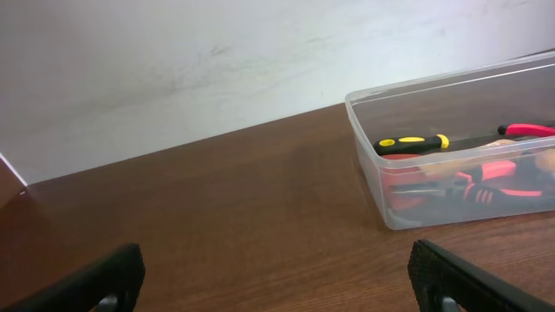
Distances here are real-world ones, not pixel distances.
**Now find how far the spot at (151,35) is from the spot at (494,136).**
That's roughly 59.5cm.

**Can you tell if the spot at (151,35) is more than 80cm away from the camera?**
No

**Need depth of the spot at (166,203) from the camera.**
I'd estimate 44.7cm.

**how far away is the spot at (494,136) from the camera in this shot**
It's 39.8cm away.

